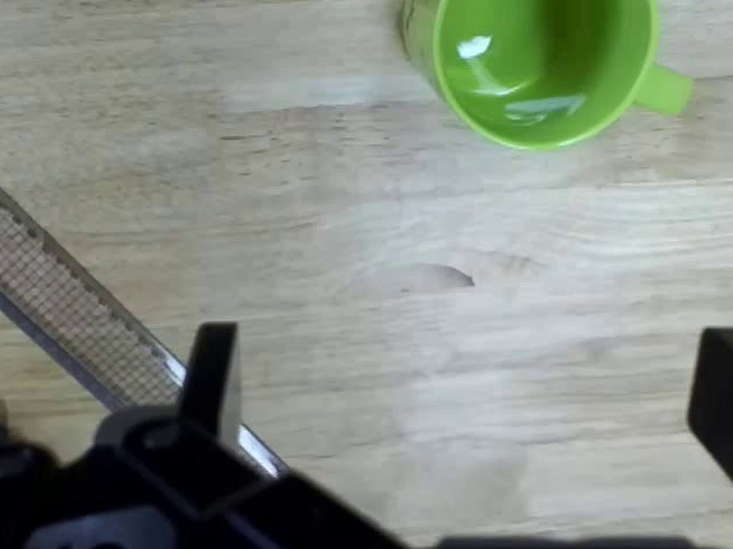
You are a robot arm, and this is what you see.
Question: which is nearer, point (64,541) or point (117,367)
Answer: point (64,541)

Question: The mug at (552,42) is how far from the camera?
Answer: 407mm

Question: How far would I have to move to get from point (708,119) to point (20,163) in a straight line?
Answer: 345mm

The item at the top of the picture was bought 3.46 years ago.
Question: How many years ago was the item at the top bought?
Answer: It was bought 3.46 years ago.

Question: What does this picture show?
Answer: A gripper's dark fingers are over a pale wooden surface with a bright green mug at the top and a long metal strip with a grid pattern at the left.

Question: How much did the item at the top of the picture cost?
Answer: I can't tell its price from the photo.

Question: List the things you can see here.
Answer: A green mug, a long metal strip with a grid pattern, a wooden surface and dark gripper parts.

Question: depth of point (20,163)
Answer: 410mm

